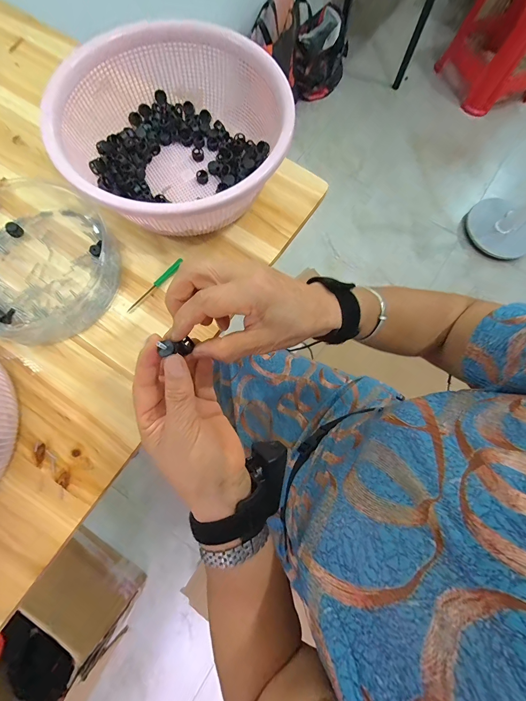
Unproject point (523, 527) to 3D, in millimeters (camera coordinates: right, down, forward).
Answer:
(134, 91, 155)

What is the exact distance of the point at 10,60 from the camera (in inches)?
19.46

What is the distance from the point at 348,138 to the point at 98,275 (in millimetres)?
1481

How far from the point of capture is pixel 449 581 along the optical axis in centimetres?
16.5

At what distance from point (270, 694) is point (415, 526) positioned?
0.605 ft

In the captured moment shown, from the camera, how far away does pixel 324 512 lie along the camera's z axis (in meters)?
0.260

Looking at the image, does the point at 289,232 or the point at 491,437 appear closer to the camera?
the point at 491,437

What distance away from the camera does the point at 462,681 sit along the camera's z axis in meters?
0.137

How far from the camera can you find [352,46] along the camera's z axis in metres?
2.015

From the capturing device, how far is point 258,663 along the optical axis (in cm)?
24.5

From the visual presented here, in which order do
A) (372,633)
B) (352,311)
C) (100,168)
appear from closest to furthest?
(372,633)
(352,311)
(100,168)

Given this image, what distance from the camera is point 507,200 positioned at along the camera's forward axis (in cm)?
135.2

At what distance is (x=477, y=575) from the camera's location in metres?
0.155

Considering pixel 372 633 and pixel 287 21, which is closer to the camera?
pixel 372 633

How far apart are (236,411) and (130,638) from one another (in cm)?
84.6

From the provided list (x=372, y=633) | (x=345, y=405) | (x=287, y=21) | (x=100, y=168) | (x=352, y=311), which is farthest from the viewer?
(x=287, y=21)

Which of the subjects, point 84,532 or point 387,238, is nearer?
point 84,532

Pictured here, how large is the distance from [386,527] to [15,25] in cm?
88.4

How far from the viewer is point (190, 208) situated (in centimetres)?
31.8

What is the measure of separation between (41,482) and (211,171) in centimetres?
45.4

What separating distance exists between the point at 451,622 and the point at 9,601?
40.5 cm

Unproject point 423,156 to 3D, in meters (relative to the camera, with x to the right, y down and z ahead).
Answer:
(0.734, -0.890, 1.382)

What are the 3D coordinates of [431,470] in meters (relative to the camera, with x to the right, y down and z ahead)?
(0.120, 0.086, 0.215)
